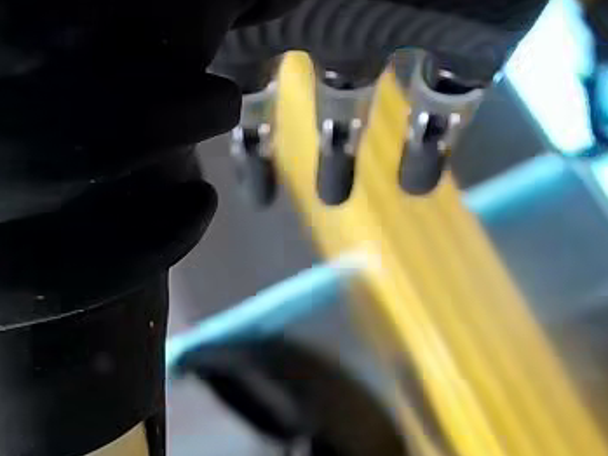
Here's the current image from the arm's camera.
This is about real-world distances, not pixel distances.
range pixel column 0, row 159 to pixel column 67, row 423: 0.046 m.
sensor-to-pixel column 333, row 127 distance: 0.182 m.
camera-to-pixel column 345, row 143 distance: 0.188 m.
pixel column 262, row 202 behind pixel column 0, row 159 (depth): 0.131 m.
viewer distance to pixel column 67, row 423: 0.077 m.
